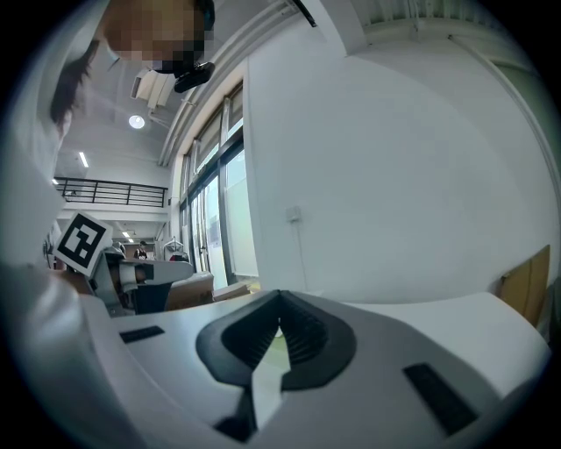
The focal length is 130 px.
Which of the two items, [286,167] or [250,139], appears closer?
[286,167]

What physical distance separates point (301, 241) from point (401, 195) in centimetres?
57.5

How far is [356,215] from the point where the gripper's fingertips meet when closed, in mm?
613

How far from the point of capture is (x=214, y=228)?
2.10 metres

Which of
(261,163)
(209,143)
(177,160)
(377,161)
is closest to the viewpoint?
(377,161)

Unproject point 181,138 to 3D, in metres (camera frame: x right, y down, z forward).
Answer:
(-3.605, -2.997, 3.447)

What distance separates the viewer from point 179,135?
3.36m

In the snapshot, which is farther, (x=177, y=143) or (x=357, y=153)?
(x=177, y=143)

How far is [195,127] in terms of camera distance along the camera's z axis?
3135 mm

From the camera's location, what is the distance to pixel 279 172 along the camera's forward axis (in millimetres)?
884

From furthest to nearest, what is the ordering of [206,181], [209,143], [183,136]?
[183,136] → [209,143] → [206,181]

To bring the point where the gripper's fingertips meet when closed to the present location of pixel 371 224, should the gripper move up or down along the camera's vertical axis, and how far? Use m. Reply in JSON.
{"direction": "up", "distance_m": 0.052}

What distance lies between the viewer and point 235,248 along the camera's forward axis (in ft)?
5.73

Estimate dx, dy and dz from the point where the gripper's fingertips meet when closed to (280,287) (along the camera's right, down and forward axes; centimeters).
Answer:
(-0.8, 37.8, 73.3)

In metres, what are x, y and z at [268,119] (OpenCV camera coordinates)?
(-0.128, -0.923, 0.980)

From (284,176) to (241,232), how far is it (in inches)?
42.16

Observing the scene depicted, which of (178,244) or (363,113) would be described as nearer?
(363,113)

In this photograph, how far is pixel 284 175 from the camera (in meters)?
0.85

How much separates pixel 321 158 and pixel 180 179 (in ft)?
16.59

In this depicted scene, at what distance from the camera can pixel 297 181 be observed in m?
0.80

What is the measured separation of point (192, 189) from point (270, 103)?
2.77 meters

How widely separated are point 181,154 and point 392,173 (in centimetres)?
604.1

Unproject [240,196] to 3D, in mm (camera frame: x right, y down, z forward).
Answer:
(-578, -366, 1716)

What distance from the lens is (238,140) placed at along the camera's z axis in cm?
169.1

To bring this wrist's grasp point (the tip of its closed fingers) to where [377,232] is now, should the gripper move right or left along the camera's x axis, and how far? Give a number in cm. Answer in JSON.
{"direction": "right", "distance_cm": 44.1}

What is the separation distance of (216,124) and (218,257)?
3.31 meters

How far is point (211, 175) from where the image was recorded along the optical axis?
2279 mm
